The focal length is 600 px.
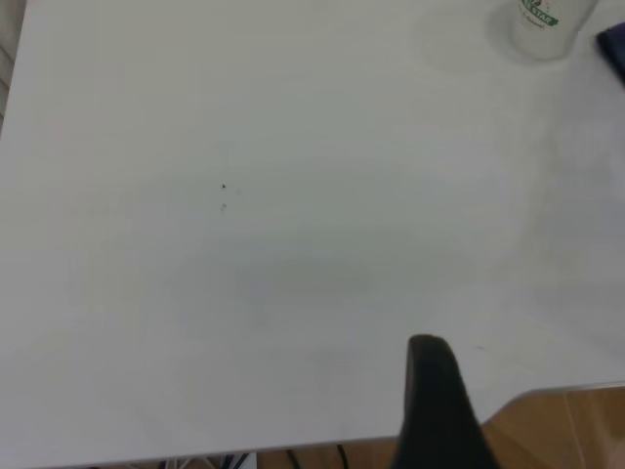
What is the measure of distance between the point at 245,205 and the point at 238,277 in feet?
0.231

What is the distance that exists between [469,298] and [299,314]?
0.141 m

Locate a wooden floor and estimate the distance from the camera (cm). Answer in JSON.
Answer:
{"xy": [565, 430], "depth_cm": 117.9}

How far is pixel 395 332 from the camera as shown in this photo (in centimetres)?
48.6

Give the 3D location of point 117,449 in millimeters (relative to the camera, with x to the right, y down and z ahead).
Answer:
(-153, 158, 458)

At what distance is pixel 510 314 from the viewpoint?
488 mm

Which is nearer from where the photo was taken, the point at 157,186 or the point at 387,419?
the point at 387,419

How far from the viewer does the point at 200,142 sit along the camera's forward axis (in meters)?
0.574

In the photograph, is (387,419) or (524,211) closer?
(387,419)

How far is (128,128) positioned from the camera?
584 millimetres

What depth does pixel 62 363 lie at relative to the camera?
48.8cm

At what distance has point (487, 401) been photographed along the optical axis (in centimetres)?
46.1

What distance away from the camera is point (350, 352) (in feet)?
1.579

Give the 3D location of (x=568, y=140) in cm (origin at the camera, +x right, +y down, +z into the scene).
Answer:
(23.0, -9.4, 55.6)

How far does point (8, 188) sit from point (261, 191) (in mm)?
236

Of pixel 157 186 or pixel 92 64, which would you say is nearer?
pixel 157 186

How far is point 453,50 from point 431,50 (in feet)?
0.073

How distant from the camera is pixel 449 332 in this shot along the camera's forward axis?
0.485m
